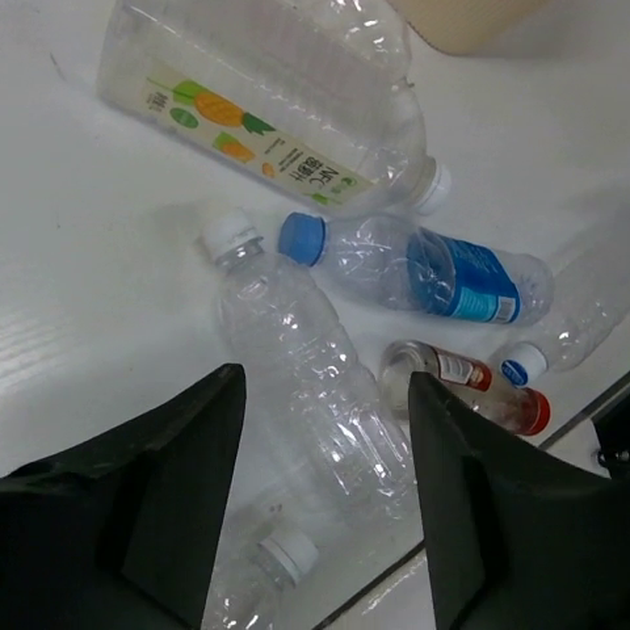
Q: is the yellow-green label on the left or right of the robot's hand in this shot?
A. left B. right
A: A
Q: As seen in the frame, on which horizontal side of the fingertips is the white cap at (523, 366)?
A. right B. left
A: A
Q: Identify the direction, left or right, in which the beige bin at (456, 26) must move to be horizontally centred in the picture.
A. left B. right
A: A
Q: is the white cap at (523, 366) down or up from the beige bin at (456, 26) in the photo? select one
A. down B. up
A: A
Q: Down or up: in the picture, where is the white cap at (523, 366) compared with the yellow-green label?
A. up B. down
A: B
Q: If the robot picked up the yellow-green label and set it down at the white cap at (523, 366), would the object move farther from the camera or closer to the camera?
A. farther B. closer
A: A
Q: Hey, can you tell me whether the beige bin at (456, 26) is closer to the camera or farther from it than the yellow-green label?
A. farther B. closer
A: A
